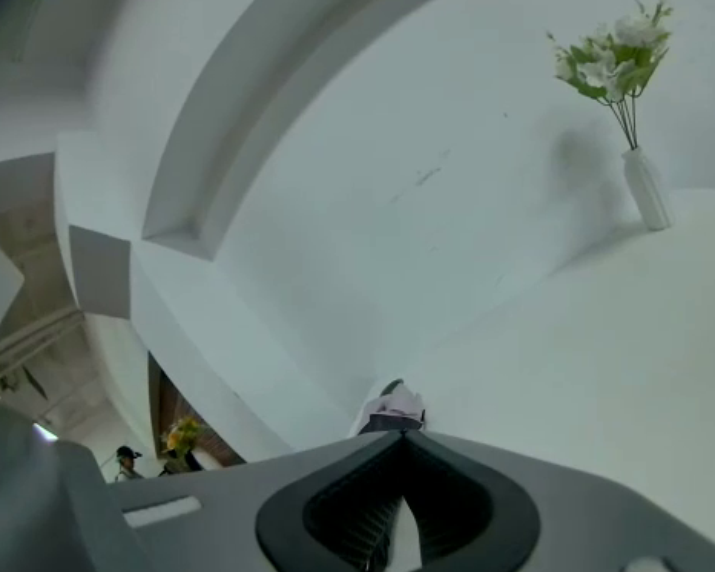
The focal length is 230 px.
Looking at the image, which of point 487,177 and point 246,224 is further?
point 246,224

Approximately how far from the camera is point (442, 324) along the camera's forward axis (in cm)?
44.0

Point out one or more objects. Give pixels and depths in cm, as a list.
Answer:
- umbrella (392, 410): 24.9 cm

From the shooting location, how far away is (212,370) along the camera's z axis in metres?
0.512

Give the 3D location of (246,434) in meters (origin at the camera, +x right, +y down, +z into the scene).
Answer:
(-0.345, 0.420, 0.582)

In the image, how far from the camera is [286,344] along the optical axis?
645mm

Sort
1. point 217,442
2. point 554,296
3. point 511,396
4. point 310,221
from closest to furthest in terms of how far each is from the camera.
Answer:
point 511,396 → point 554,296 → point 310,221 → point 217,442

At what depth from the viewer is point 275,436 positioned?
1.650ft

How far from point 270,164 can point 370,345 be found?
47.1 cm

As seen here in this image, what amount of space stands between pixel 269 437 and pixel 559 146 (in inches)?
34.60

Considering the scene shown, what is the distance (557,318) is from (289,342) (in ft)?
2.041

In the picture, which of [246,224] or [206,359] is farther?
[246,224]

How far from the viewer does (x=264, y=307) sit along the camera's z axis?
634mm

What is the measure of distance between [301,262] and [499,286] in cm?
42.2

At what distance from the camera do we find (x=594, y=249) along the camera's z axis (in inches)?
10.91

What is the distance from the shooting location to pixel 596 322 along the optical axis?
6.95 inches

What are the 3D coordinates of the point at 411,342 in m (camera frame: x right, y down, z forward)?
(0.117, 0.123, 0.482)

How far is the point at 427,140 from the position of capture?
36.2 centimetres
